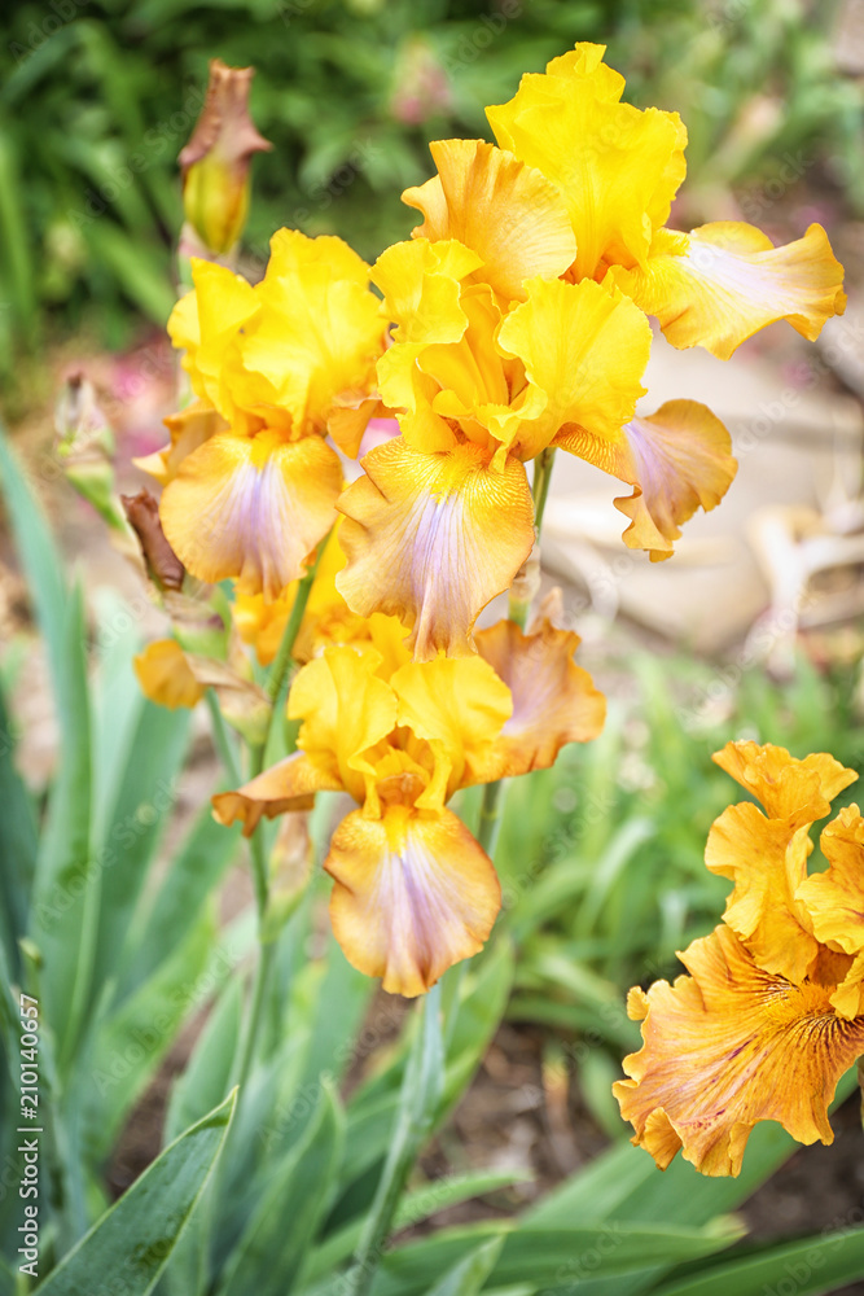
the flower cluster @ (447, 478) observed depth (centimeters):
44.1
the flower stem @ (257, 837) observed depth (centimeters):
52.6
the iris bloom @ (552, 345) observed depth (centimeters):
41.9
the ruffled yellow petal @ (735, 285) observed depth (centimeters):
45.5
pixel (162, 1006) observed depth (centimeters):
72.5
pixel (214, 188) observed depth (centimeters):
56.5
